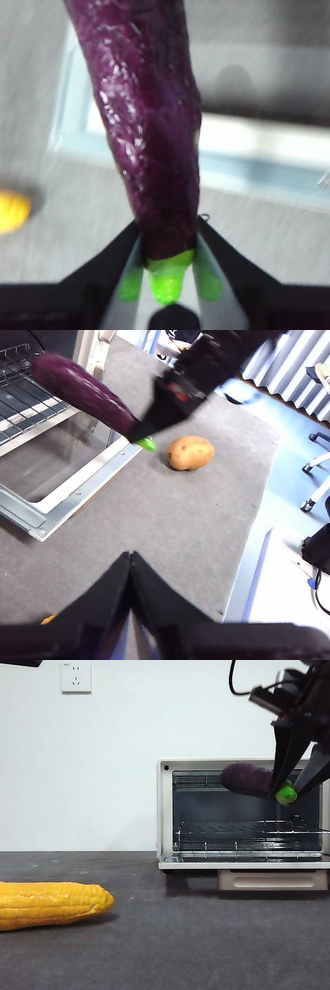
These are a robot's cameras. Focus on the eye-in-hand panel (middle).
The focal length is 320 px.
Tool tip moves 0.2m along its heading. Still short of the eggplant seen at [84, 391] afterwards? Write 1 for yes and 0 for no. 1
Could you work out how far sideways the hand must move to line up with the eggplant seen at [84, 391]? Left by 4.9cm
